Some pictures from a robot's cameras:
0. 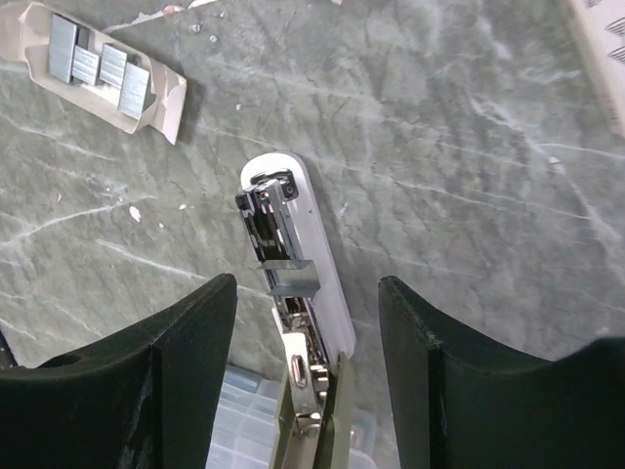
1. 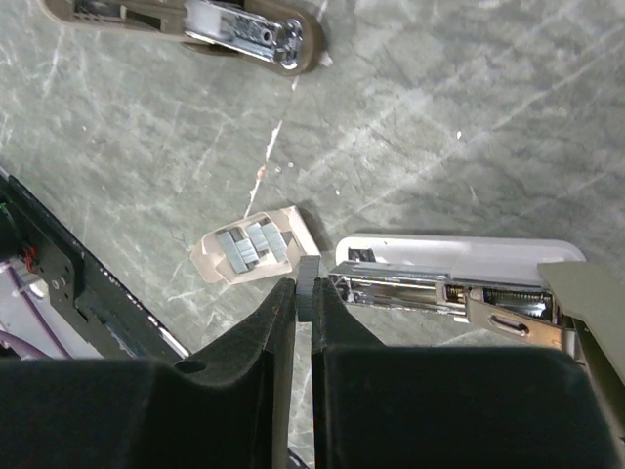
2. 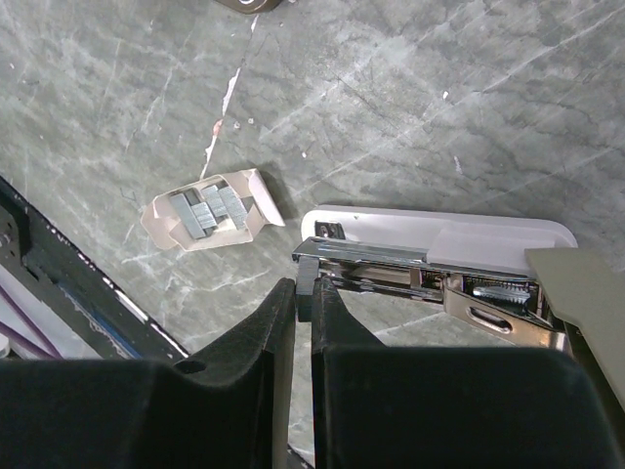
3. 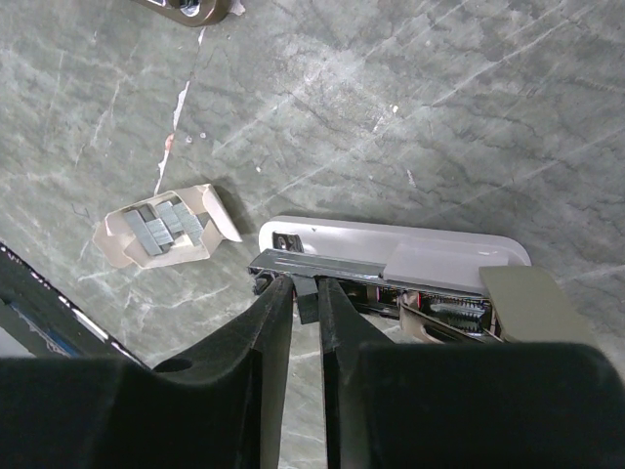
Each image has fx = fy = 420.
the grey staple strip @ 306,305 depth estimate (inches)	6.0
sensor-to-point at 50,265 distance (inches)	11.9
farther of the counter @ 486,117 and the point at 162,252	point at 162,252
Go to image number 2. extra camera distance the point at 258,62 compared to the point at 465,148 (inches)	1.0
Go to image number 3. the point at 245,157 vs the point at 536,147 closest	point at 536,147
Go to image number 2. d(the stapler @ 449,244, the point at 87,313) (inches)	13.3
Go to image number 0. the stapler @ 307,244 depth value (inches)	7.2
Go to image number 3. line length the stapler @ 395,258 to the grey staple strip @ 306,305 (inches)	1.4
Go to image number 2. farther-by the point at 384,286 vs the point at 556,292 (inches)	1.6
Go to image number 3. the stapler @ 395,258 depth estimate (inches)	5.6
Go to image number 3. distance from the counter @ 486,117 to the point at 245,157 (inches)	3.7
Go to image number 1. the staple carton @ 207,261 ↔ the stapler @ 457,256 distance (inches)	6.0
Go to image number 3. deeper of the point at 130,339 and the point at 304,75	point at 130,339
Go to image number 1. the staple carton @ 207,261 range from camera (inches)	10.2
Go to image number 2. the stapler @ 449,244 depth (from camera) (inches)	6.0
